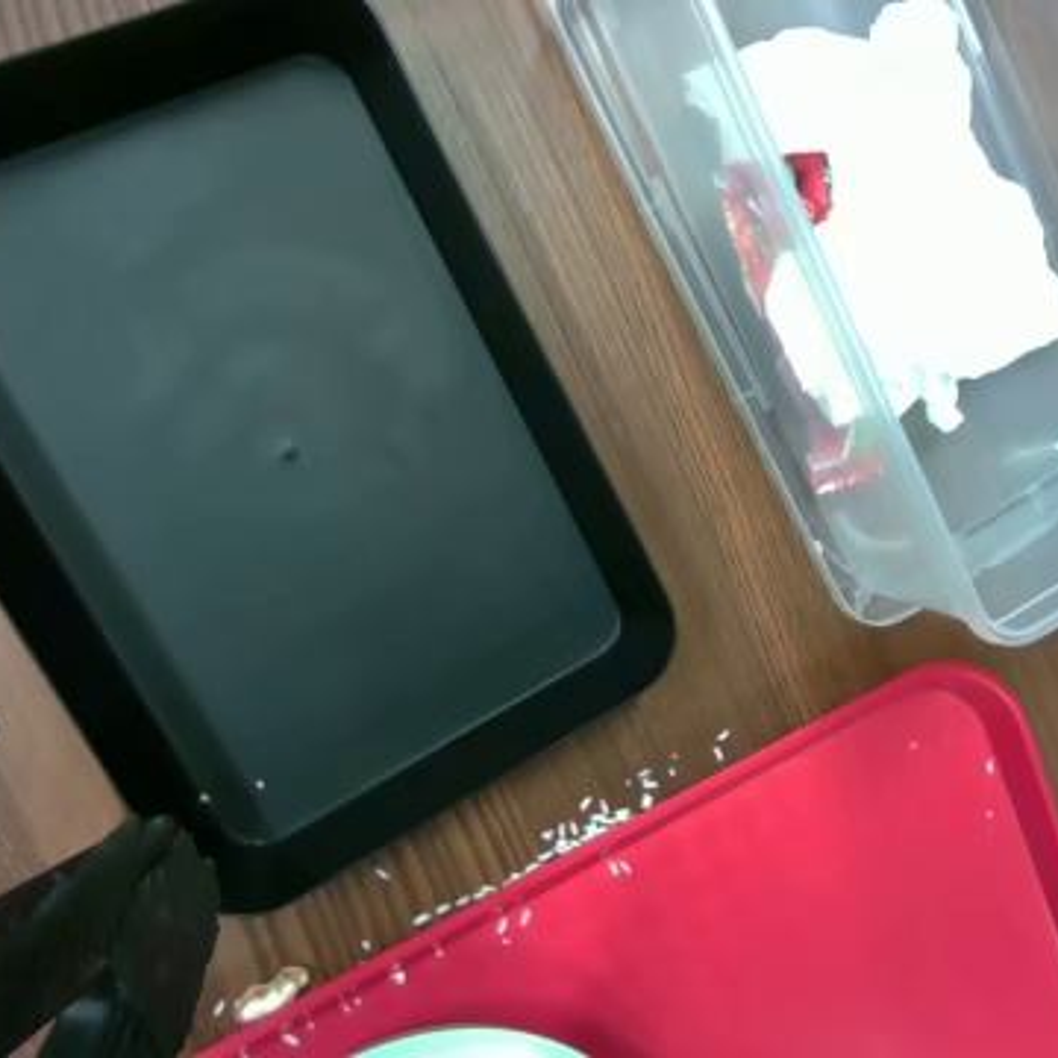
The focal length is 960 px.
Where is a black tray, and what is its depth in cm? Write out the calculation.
Position in the image: (133, 251)
Edge pixels: (30, 57), (467, 789)
Apparent span = sqrt((467 - 30)**2 + (789 - 57)**2) = 853 px
True span ~ 28.9 cm
Distance from the camera = focal length * true span / apparent span = 960 * 28.9 / 853 = 32.5 cm
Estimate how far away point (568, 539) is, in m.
0.378
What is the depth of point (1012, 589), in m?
0.425
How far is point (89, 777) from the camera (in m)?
0.326
